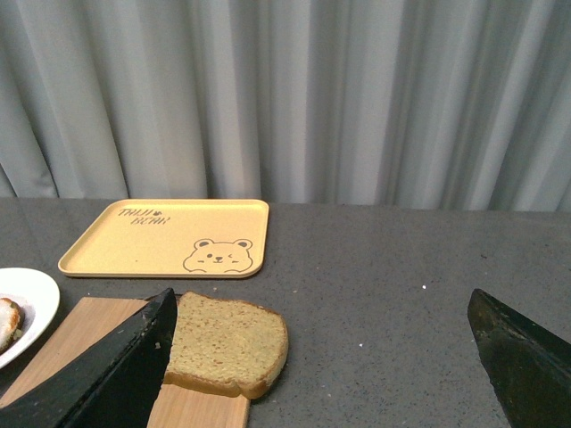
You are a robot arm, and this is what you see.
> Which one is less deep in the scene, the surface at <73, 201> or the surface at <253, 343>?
the surface at <253, 343>
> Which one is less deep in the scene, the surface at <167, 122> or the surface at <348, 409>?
the surface at <348, 409>
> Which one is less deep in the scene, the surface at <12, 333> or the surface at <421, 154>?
the surface at <12, 333>
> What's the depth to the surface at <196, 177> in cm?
71.7 cm
